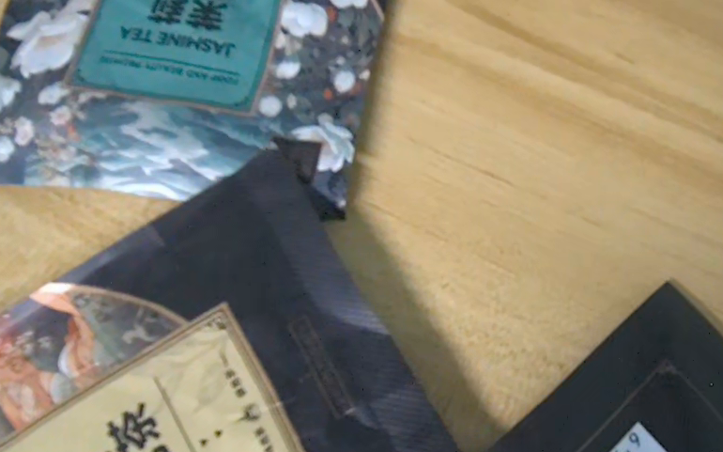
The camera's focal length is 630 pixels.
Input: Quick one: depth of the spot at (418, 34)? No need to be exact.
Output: Roughly 14 cm
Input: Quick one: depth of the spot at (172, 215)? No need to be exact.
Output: Roughly 13 cm
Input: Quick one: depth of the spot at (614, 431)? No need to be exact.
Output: Roughly 10 cm
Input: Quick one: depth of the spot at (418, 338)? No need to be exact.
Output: Roughly 12 cm
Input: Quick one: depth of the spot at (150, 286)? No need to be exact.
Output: Roughly 13 cm
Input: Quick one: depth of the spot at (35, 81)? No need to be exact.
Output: Roughly 16 cm
